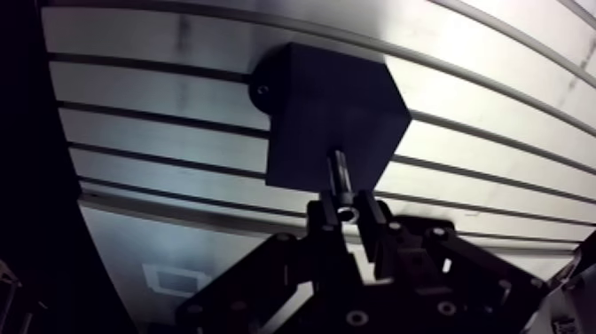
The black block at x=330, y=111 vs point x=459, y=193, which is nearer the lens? the black block at x=330, y=111
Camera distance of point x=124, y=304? ~54.3cm
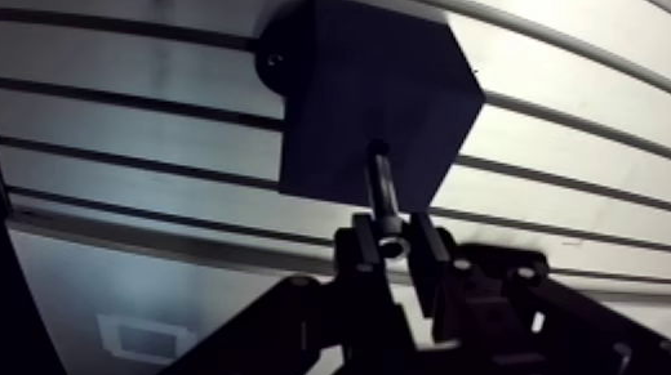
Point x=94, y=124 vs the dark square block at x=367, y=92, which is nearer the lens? the dark square block at x=367, y=92
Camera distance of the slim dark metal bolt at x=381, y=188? ~19.3cm
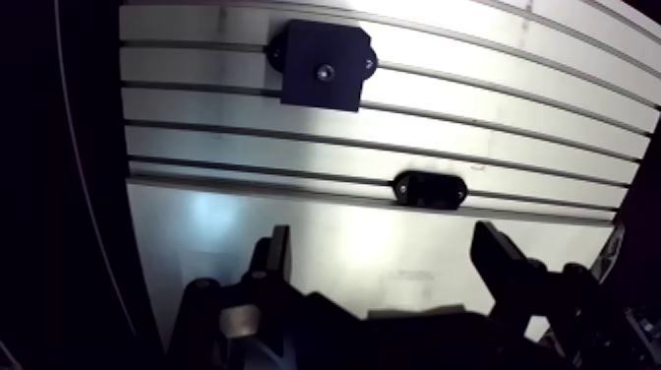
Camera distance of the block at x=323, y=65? ~32.5cm
